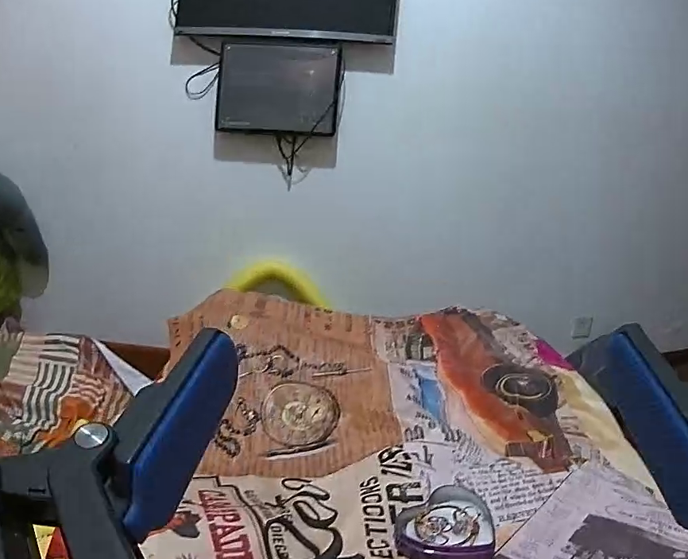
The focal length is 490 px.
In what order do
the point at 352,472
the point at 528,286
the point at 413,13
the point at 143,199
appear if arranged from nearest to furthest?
the point at 352,472
the point at 413,13
the point at 143,199
the point at 528,286

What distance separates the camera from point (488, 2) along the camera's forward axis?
146.3 cm

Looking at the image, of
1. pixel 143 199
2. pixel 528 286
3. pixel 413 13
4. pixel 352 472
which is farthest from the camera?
pixel 528 286

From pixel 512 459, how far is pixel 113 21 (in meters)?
1.746

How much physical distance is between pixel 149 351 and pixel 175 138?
792 millimetres

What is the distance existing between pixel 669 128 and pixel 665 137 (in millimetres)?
45

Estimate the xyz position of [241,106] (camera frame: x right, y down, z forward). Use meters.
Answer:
(-0.338, -0.533, 1.466)

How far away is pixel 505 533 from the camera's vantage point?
46.2 centimetres

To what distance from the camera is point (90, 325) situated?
5.673 feet

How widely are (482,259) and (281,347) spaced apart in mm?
1070

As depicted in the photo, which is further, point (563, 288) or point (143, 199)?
point (563, 288)

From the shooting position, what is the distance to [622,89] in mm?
1570

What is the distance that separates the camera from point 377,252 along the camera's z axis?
5.604 ft

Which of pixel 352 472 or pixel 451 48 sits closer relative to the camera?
pixel 352 472

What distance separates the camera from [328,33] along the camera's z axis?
4.648ft

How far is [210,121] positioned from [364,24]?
606 mm

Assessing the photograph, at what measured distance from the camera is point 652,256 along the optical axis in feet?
5.871

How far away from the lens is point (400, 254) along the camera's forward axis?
1715mm

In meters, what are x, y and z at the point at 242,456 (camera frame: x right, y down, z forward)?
(-0.162, 0.276, 0.714)

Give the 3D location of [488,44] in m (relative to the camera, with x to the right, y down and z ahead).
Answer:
(0.495, -0.814, 1.509)

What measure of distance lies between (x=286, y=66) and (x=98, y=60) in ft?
2.334

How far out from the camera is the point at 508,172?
5.404 feet
